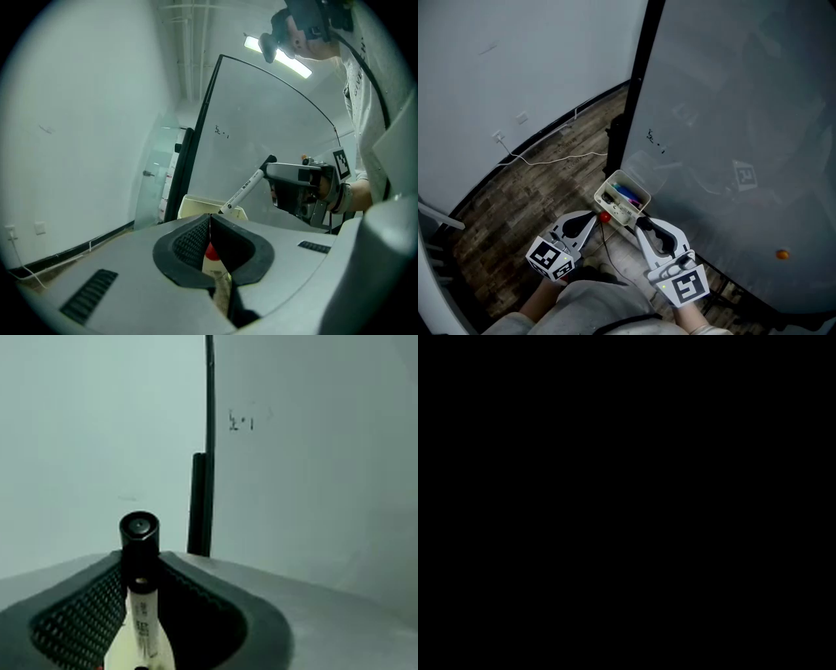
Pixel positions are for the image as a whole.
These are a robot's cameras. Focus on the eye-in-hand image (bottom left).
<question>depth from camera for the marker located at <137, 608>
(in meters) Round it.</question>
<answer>0.12</answer>
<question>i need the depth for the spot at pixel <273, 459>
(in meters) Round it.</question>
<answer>0.18</answer>
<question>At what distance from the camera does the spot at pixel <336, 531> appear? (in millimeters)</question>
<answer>132</answer>
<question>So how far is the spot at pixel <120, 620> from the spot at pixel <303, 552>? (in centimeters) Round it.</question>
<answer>11</answer>
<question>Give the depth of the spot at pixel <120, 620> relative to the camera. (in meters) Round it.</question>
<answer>0.10</answer>
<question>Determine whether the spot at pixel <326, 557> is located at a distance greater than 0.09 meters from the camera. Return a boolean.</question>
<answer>true</answer>
